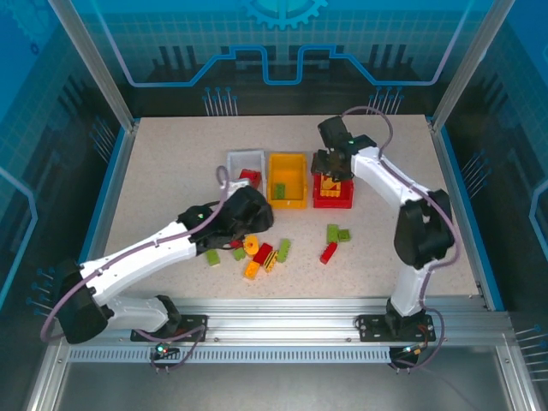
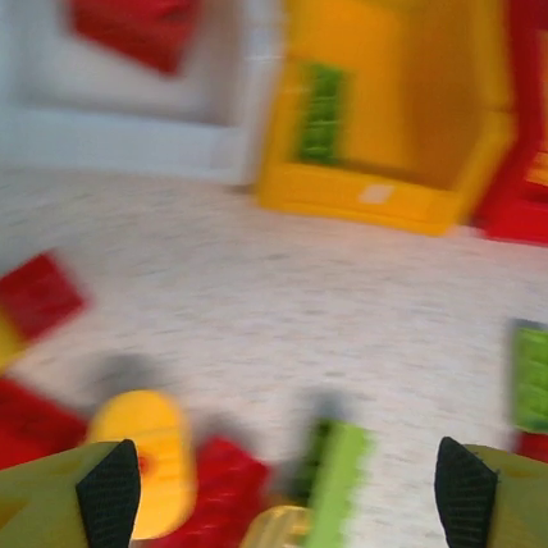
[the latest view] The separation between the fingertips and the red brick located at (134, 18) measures 242 millimetres.
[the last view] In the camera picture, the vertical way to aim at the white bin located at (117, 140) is up.
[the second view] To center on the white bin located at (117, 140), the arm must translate left.
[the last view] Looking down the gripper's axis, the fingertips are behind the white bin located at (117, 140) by 167 millimetres.
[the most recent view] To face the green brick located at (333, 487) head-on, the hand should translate 22 millimetres right and 124 millimetres down.
